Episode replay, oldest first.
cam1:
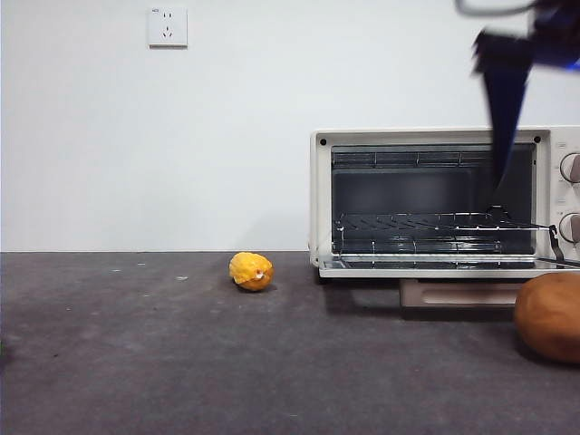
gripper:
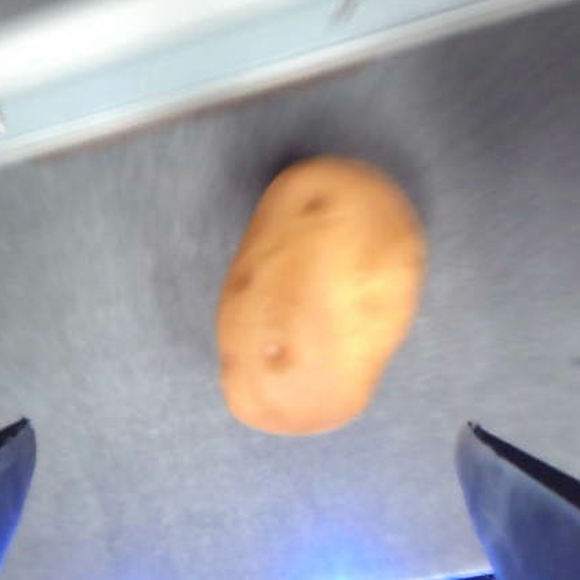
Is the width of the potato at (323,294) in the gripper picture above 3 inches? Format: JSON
{"answer": false}
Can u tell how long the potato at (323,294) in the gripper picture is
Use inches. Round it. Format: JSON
{"answer_in": 4}
